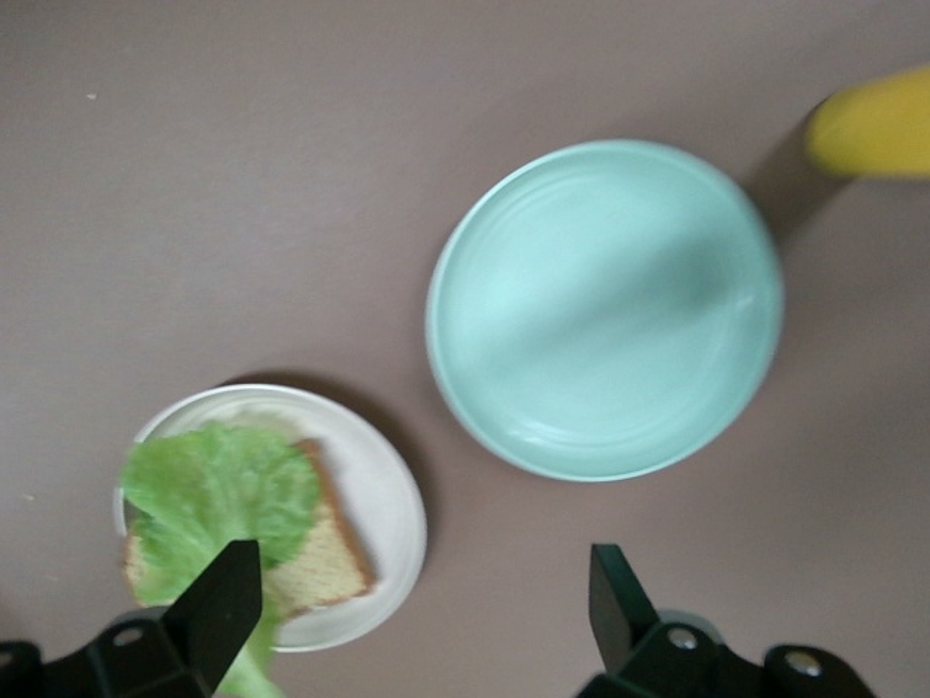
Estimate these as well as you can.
<question>Pick the mint-green plate at (x=605, y=304) as your reference: is the yellow squeeze bottle to the left or to the right in the frame?</question>
<answer>right</answer>
<question>can you tell me if the yellow squeeze bottle is down or up from the mint-green plate at (x=605, y=304) in the picture?</question>
<answer>up</answer>
